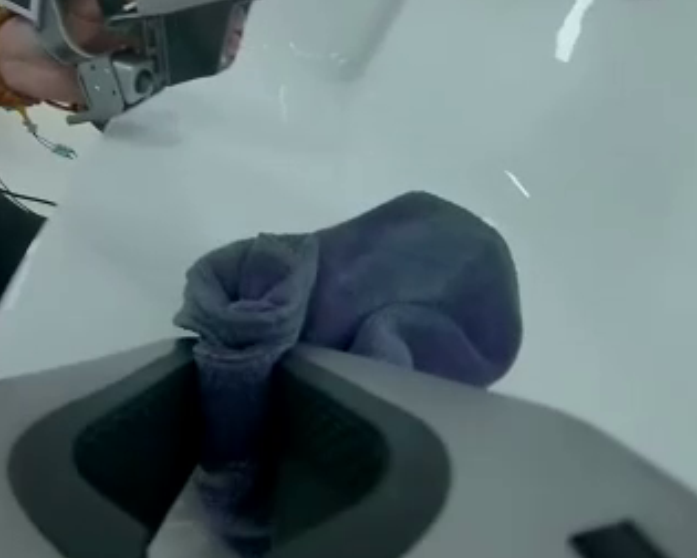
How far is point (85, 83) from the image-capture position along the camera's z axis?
15.7 cm

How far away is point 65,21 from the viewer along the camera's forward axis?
11.5 cm

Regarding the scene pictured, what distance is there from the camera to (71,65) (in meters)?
0.146

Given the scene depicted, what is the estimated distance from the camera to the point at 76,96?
168mm

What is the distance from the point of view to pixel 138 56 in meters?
0.165

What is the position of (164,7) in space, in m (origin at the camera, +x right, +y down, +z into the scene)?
(-0.095, -0.146, 0.122)

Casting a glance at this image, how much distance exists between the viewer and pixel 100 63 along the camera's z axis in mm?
148

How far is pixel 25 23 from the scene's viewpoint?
11.3 cm

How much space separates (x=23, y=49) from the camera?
0.126 metres

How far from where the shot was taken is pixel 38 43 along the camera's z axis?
12.5 centimetres
